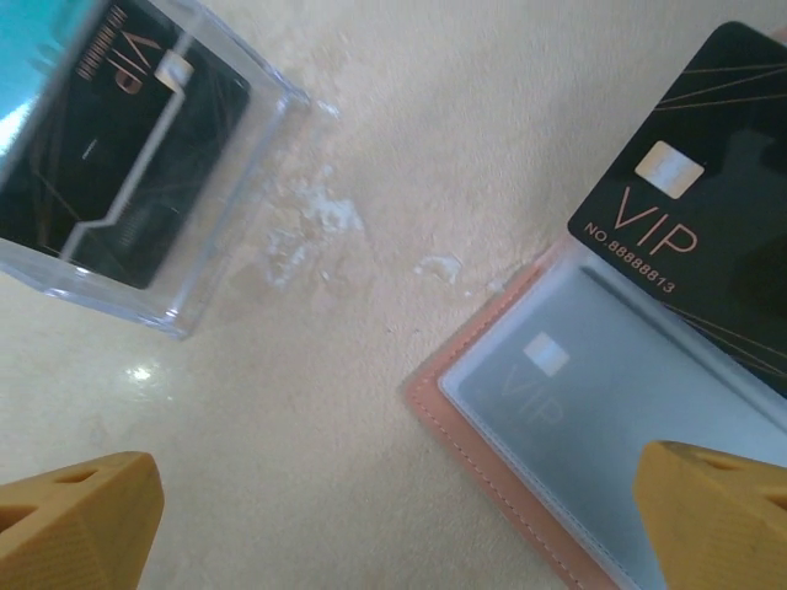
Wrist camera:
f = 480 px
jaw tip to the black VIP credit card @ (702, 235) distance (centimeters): 8
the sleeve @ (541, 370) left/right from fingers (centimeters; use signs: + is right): +4
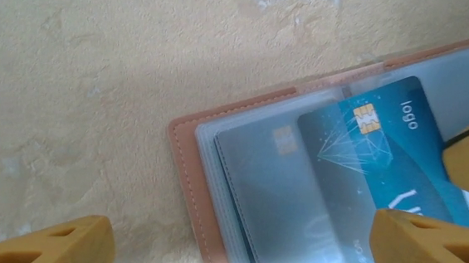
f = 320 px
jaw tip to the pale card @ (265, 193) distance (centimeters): 4
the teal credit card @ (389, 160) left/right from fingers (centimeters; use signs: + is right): +6
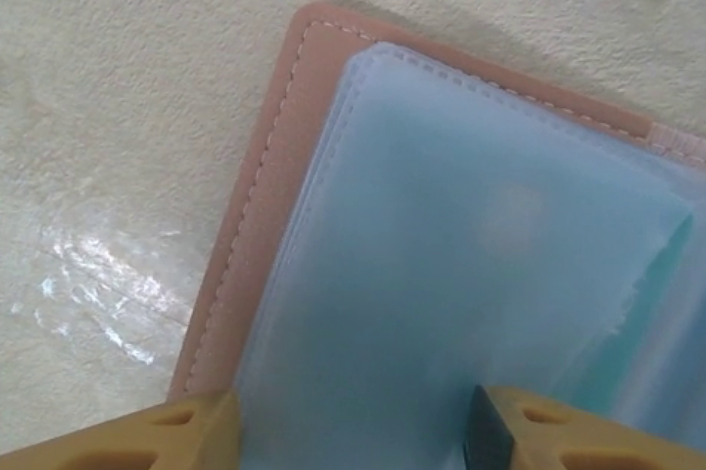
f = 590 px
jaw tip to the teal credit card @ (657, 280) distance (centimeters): 5
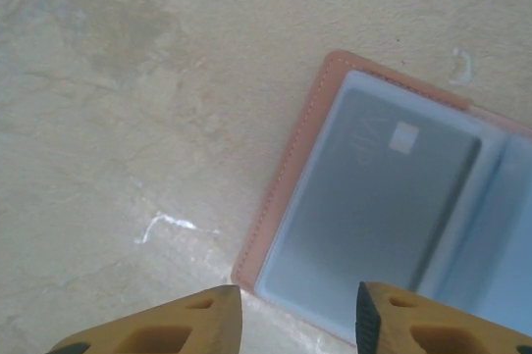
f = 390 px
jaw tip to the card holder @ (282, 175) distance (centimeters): 7
